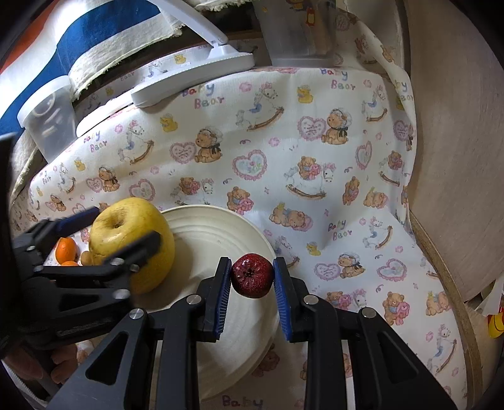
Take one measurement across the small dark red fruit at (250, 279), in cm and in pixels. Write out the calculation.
Real span ≈ 2.6 cm
Endpoints: (246, 297), (258, 254)
Span in pixels = √((258 − 246)² + (297 − 254)²) = 45 px
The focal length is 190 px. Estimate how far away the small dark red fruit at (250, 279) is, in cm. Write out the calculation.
Distance from the camera = focal length × real span / span in pixels = 190 × 2.6 / 45 = 11.0 cm
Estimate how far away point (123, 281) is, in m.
0.09
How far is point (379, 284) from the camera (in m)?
0.14
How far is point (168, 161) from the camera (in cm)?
18.5
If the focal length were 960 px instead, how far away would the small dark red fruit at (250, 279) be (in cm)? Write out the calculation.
Distance from the camera = focal length × real span / span in pixels = 960 × 2.6 / 45 = 55.5 cm
